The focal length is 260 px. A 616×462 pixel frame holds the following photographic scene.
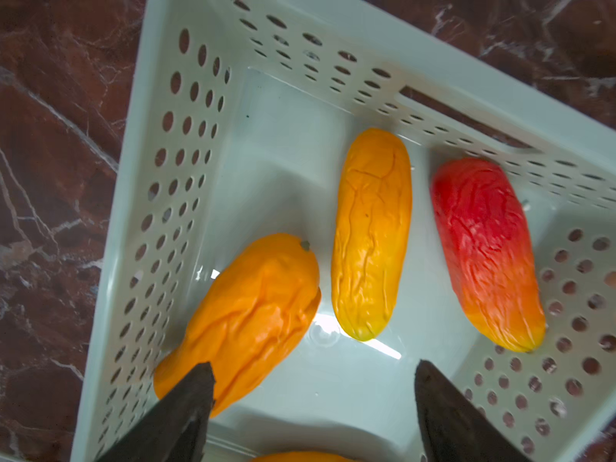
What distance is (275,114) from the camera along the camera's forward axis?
165mm

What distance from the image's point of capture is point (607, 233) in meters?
0.151

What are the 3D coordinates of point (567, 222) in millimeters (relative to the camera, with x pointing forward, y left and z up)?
(173, -177, 5)

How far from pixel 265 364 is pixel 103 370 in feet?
0.264

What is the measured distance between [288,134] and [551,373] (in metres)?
0.211

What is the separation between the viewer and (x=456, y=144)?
0.148 meters

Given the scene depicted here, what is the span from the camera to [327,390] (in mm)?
227

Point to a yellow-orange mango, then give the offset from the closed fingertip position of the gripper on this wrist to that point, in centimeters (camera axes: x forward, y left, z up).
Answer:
(372, 236), offset (5.0, -3.5, 4.7)

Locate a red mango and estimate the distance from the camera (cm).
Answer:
(483, 251), 14.6 cm

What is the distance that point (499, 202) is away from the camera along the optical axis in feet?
0.461

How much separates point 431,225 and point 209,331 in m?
0.161

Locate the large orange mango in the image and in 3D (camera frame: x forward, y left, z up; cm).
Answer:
(248, 320), at (14.6, 3.3, -4.7)

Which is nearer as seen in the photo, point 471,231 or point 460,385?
point 471,231

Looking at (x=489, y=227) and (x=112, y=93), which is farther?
(x=112, y=93)

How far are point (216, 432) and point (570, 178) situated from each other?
12.26 inches

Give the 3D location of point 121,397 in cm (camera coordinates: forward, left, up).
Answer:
(16.1, 11.4, -9.6)

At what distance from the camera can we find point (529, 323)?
158mm

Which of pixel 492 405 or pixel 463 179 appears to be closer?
pixel 463 179

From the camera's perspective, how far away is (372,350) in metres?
0.214

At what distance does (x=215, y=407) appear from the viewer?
165 millimetres
